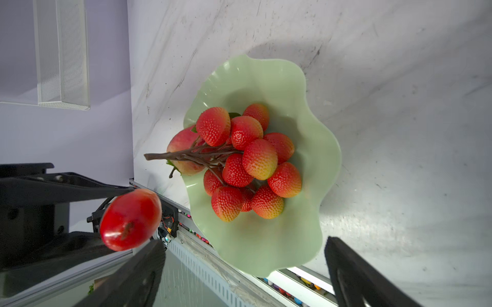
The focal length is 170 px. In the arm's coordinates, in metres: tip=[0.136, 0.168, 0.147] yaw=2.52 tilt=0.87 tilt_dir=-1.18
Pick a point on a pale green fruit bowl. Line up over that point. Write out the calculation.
Pale green fruit bowl: at (266, 244)
Spot straight below the gripper: (327, 193)
Gap right in the image: about -0.047 m
Gap up in the image: about -0.053 m
Image right, in the arm's axes = (cos(yaw), sin(yaw)) = (cos(2.52), sin(2.52)) = (-0.813, 0.582)
Image up, in the arm's axes = (-sin(yaw), cos(yaw)) = (-0.582, -0.813)
Move = gap right * image right + gap up * image up = -0.047 * (-0.813, 0.582) + (-0.053) * (-0.582, -0.813) = (0.069, 0.016) m
Goal = tip + move = (0.136, 0.168) + (0.069, 0.016) = (0.205, 0.184) m
Length of the move = sqrt(0.069^2 + 0.016^2) = 0.071 m
Already lined up (within 0.02 m)? 0.071 >= 0.02, so no
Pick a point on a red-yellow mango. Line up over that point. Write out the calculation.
Red-yellow mango: at (183, 141)
Spot straight below the gripper: (327, 193)
Gap right in the image: about -0.152 m
Gap up in the image: about 0.053 m
Image right, in the arm's axes = (cos(yaw), sin(yaw)) = (cos(2.52), sin(2.52)) = (-0.813, 0.582)
Image up, in the arm's axes = (-sin(yaw), cos(yaw)) = (-0.582, -0.813)
Move = gap right * image right + gap up * image up = -0.152 * (-0.813, 0.582) + 0.053 * (-0.582, -0.813) = (0.093, -0.132) m
Goal = tip + move = (0.136, 0.168) + (0.093, -0.132) = (0.229, 0.036) m
Length of the move = sqrt(0.093^2 + (-0.132)^2) = 0.161 m
Already lined up (within 0.02 m)? 0.161 >= 0.02, so no
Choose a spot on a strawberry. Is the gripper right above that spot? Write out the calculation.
Strawberry: at (213, 127)
Spot straight below the gripper: (327, 193)
Gap right in the image: about -0.079 m
Gap up in the image: about 0.067 m
Image right, in the arm's axes = (cos(yaw), sin(yaw)) = (cos(2.52), sin(2.52)) = (-0.813, 0.582)
Image up, in the arm's axes = (-sin(yaw), cos(yaw)) = (-0.582, -0.813)
Move = gap right * image right + gap up * image up = -0.079 * (-0.813, 0.582) + 0.067 * (-0.582, -0.813) = (0.025, -0.100) m
Goal = tip + move = (0.136, 0.168) + (0.025, -0.100) = (0.161, 0.068) m
Length of the move = sqrt(0.025^2 + (-0.100)^2) = 0.103 m
Lined up (within 0.02 m)? 0.103 >= 0.02, so no
